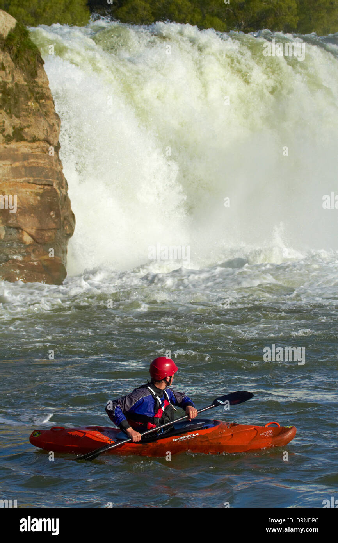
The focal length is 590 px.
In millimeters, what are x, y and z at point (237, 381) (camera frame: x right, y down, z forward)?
(835, 1352, 7293)

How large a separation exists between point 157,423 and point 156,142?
44.4 ft

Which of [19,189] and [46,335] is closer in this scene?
[46,335]

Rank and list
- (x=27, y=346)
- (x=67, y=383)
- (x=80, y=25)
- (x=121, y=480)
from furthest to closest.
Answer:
(x=80, y=25)
(x=27, y=346)
(x=67, y=383)
(x=121, y=480)

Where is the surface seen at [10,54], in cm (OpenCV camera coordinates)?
(-344, -471, 1291)

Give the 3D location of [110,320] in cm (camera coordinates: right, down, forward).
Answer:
(-104, 87, 1062)

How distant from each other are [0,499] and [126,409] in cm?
136

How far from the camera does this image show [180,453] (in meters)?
5.41

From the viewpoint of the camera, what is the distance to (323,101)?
2075cm

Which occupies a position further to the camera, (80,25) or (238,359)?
(80,25)

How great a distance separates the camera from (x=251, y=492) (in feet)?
14.4

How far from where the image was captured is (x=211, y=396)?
6793 mm

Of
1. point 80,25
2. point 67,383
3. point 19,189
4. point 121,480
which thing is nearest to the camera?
point 121,480

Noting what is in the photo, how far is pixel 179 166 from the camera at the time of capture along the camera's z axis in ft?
60.5

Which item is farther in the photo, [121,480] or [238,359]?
[238,359]

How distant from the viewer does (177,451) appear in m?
5.39

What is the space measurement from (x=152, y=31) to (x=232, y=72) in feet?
9.57

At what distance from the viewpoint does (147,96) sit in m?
17.9

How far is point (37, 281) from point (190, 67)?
9.52 meters

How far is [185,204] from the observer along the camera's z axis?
18.5 metres

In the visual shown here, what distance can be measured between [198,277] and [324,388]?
24.5 ft

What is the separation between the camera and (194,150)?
1873 cm

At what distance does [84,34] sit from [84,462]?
653 inches
